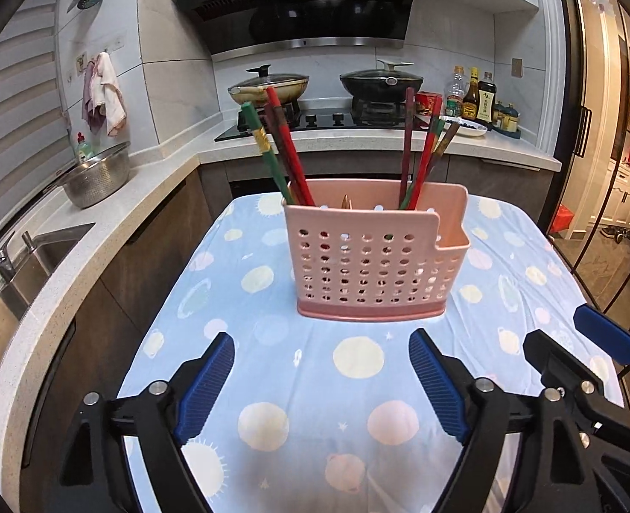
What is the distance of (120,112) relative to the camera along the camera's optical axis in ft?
1.88

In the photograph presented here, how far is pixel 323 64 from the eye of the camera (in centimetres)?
98.9

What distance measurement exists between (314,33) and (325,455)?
1314 mm

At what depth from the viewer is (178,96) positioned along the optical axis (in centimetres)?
75.9

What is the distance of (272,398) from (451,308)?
23.7 cm

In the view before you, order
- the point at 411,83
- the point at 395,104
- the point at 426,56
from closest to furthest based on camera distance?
the point at 411,83
the point at 395,104
the point at 426,56

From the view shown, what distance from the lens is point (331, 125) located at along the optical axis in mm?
768

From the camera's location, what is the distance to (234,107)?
113.9 centimetres

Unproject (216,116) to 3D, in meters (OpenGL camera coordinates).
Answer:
(-0.483, 0.686, -1.090)

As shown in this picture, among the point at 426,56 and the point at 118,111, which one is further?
the point at 426,56

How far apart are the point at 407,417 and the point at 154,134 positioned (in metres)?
0.95

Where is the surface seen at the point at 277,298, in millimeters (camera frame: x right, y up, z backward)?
(-48, -53, -329)

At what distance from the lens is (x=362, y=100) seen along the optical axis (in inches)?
33.66

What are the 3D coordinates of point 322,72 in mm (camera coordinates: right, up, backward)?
(33, 863, -1016)

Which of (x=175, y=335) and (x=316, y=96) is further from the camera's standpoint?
(x=316, y=96)

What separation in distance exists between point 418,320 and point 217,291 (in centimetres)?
26.4

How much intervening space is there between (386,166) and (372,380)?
66.4 centimetres

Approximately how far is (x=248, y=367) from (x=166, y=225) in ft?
1.66

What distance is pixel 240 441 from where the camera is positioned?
0.632 feet

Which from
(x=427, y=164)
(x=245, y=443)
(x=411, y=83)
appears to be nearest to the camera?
(x=245, y=443)

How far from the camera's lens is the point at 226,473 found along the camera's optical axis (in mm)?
167

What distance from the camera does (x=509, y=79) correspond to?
771mm

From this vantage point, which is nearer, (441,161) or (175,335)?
(175,335)
